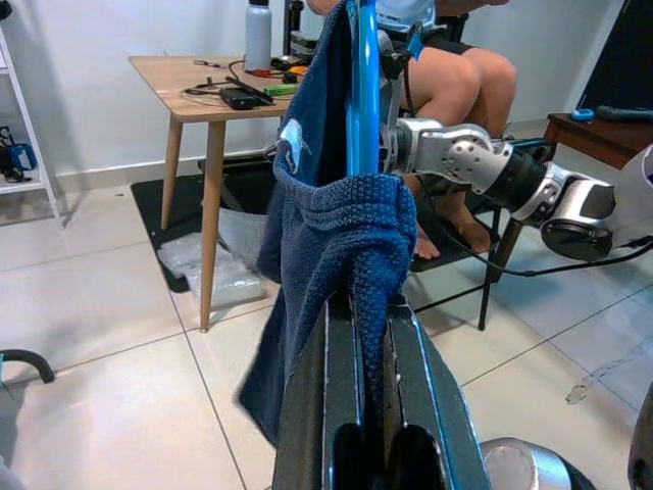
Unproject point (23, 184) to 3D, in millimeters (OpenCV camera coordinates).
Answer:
(-1181, -228, 1589)

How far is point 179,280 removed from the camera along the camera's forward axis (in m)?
1.53

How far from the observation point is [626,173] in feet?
1.27

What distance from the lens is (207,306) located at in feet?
4.36

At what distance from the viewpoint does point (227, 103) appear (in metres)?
1.12

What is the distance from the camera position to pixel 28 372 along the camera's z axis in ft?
3.87

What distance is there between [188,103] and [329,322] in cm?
114.7

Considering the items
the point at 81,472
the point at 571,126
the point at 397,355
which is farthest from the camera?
the point at 571,126

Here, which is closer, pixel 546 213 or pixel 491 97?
pixel 546 213

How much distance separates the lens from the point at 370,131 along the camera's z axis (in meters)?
0.14

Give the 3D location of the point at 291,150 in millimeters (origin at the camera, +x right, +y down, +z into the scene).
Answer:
(-15, -35, 155)

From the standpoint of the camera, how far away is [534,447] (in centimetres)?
40.2

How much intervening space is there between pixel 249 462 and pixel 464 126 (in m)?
0.96

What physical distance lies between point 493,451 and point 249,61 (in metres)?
1.41

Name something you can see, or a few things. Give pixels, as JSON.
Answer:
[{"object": "wooden table", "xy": [184, 76]}, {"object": "pale wall", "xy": [122, 31]}]

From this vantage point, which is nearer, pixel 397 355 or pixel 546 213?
pixel 397 355

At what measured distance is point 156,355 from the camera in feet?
4.13

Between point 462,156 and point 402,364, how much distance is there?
0.42 metres
